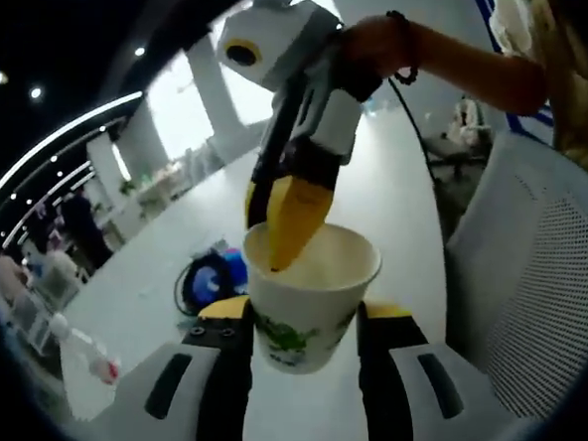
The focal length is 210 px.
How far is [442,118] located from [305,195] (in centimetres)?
208.8

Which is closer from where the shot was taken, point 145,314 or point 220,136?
point 145,314

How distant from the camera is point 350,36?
0.359 ft

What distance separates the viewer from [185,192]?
7.759 ft

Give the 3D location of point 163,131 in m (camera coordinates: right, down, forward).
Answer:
(-2.727, -1.790, 3.474)

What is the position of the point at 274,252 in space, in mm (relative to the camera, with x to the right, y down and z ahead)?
(-10, 16, 107)

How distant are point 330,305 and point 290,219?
0.153 feet

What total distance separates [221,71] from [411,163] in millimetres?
2932

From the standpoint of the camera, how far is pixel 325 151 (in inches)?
3.96

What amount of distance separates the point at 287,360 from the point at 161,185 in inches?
146.90

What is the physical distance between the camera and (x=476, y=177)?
4.512 ft

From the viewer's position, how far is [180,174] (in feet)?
9.601

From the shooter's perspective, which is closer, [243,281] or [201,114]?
[243,281]

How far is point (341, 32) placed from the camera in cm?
10.4

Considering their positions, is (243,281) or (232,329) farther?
(243,281)

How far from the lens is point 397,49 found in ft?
0.374

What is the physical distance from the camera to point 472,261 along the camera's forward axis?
0.602ft
